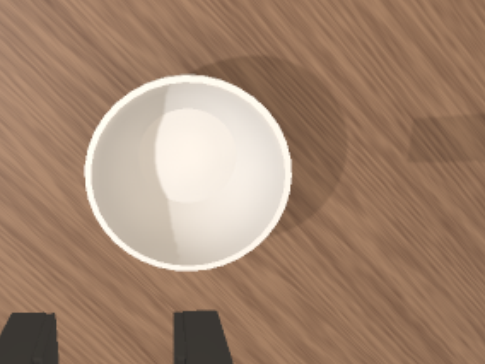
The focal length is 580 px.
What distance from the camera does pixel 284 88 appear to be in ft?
0.99

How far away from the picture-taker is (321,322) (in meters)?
0.35

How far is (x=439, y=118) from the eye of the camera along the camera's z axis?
31.4 centimetres

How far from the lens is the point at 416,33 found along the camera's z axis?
29.8 cm

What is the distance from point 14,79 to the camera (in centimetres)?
28.5

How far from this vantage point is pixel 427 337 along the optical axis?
359 millimetres

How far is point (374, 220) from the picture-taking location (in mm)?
330

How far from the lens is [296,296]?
1.123 feet

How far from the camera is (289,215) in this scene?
1.065ft
